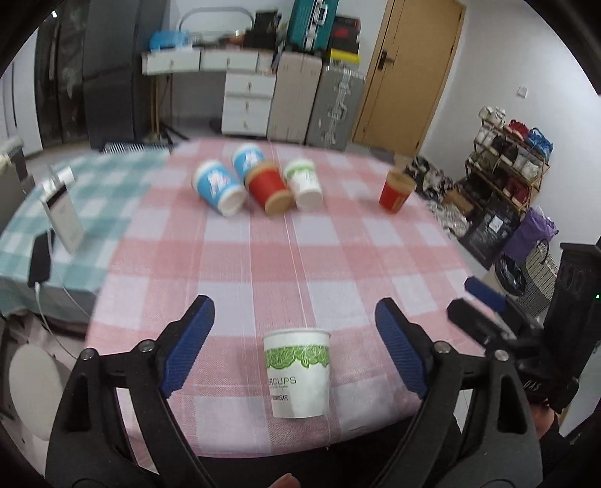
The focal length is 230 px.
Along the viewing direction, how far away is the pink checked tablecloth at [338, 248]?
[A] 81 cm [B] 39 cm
B

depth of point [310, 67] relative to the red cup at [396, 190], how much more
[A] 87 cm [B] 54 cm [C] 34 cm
A

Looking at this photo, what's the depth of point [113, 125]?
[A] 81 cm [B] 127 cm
B

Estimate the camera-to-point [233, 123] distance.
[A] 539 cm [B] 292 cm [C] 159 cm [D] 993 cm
C

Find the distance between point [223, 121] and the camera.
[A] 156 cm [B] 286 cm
A

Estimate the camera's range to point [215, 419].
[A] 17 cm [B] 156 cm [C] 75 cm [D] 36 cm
A

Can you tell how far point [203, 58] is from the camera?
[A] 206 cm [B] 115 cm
B

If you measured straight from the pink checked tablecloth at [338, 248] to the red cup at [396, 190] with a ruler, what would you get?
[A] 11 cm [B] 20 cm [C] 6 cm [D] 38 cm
B

